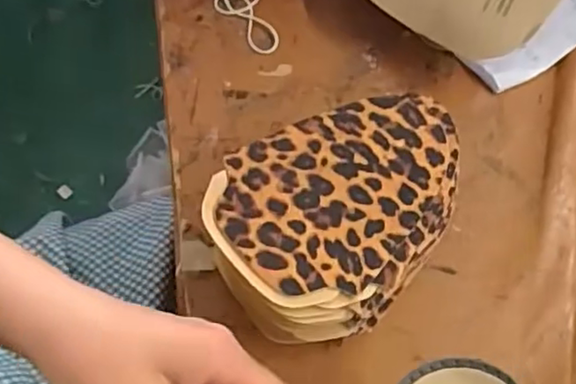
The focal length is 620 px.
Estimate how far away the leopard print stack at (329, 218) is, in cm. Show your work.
Opposite edges: (200, 214), (452, 214)
True size: about 15.0 cm
Size in the image = 452 - 200 = 252 px
Distance from the camera = focal length * true size / size in the image = 620 * 15.0 / 252 = 36.9 cm
